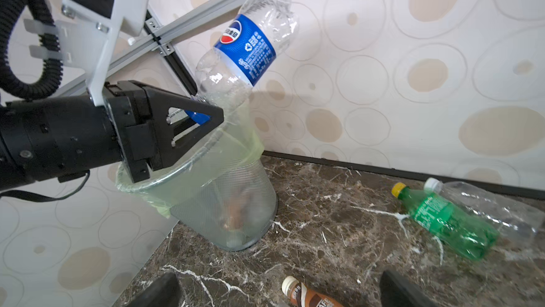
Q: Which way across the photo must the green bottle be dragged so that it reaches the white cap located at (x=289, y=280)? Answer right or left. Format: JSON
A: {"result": "left"}
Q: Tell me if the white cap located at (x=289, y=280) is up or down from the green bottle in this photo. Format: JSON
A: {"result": "down"}
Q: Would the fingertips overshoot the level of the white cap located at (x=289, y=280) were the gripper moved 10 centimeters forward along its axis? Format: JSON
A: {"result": false}
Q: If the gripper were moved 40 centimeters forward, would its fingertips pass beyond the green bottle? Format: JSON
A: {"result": true}
